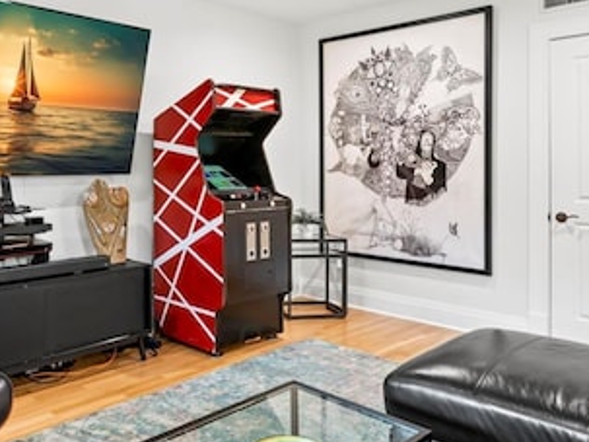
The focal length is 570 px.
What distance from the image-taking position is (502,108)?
4.43 metres

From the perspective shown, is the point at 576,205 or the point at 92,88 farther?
the point at 576,205

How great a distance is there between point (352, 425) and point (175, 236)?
2312mm

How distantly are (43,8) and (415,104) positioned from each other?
2977 millimetres

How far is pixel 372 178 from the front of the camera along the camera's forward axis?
505 centimetres

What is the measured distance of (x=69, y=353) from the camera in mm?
3301

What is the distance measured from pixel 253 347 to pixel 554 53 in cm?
290

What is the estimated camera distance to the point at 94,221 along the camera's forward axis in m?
3.70

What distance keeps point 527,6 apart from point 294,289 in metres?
2.99

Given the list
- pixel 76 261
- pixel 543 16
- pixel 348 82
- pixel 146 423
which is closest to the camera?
pixel 146 423

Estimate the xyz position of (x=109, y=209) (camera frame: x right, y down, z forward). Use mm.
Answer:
(-1273, -81, 3724)

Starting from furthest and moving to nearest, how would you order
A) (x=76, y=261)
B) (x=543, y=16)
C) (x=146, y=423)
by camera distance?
(x=543, y=16)
(x=76, y=261)
(x=146, y=423)

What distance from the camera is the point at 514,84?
4356mm

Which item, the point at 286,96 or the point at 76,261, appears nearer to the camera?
the point at 76,261

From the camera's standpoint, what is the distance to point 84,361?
364cm

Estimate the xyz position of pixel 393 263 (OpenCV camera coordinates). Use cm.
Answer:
(79, 33, 504)

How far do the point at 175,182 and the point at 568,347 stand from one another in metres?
2.54

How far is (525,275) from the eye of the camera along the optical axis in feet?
14.6

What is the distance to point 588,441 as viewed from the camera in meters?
2.00

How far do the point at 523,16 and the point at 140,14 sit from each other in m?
2.78

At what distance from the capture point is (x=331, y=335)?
438 centimetres

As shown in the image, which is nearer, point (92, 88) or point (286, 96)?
point (92, 88)

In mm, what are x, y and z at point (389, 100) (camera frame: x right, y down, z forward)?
(763, -1030, 4881)
